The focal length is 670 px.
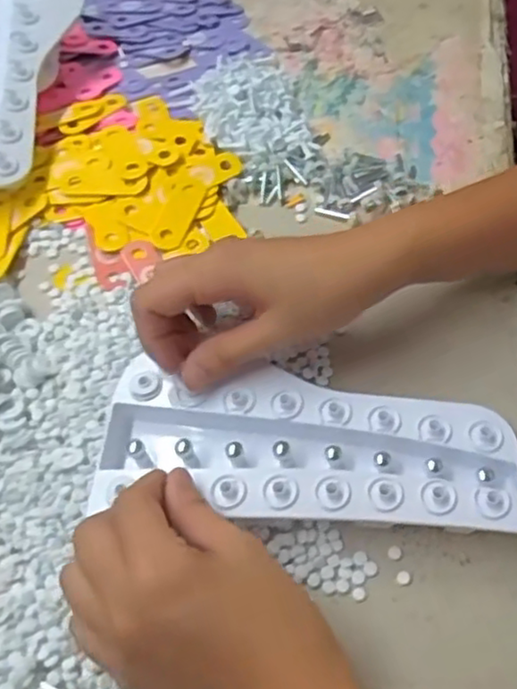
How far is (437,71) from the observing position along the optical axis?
0.586m

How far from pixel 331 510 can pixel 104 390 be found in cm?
16.6

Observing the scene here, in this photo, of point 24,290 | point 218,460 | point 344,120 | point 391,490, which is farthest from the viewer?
point 344,120

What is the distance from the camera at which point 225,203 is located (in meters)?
0.510

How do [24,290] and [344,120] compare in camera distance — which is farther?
[344,120]

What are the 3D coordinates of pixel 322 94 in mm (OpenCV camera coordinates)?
(57, -217, 578)

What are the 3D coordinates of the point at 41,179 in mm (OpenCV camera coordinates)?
(-161, -126, 530)

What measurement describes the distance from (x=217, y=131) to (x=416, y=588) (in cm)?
37.3

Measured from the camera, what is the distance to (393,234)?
374 mm

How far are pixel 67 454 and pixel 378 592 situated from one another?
0.638 feet

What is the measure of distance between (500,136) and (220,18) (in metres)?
0.295

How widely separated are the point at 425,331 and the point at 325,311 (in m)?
0.104

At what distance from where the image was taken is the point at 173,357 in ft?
1.243

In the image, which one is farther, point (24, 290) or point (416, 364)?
point (24, 290)

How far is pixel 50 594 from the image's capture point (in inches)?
14.61

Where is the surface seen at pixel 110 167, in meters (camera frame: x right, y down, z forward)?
(-0.109, -0.134, 0.520)

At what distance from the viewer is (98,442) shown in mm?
413

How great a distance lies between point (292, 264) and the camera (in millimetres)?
358

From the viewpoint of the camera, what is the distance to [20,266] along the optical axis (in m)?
0.499

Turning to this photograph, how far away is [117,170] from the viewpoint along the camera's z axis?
1.694 ft

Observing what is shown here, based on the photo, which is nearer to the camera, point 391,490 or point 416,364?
point 391,490

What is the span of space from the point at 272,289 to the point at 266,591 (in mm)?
150

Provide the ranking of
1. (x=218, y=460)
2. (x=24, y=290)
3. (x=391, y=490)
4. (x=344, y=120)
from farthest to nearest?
(x=344, y=120) → (x=24, y=290) → (x=218, y=460) → (x=391, y=490)
